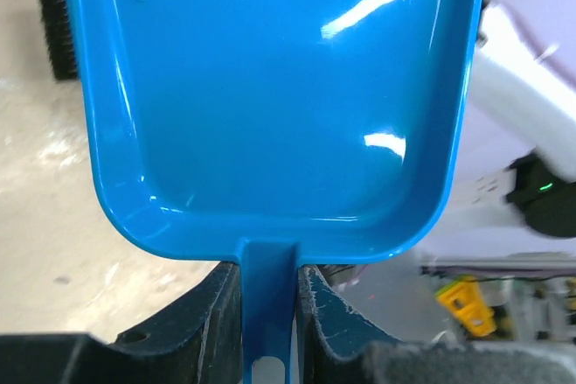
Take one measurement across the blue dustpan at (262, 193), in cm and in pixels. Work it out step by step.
True span ≈ 11.4 cm
Edges: (98, 193), (447, 193)
Span in pixels = 447 − 98 = 349 px
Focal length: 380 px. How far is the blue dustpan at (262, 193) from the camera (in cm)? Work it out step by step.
Distance = focal length × true span / span in pixels = 380 × 11.4 / 349 = 12.4 cm
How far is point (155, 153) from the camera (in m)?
0.138
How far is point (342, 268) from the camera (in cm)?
71.7
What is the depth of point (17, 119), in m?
0.384
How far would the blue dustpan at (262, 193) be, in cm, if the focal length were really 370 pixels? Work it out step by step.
Distance = focal length × true span / span in pixels = 370 × 11.4 / 349 = 12.1 cm
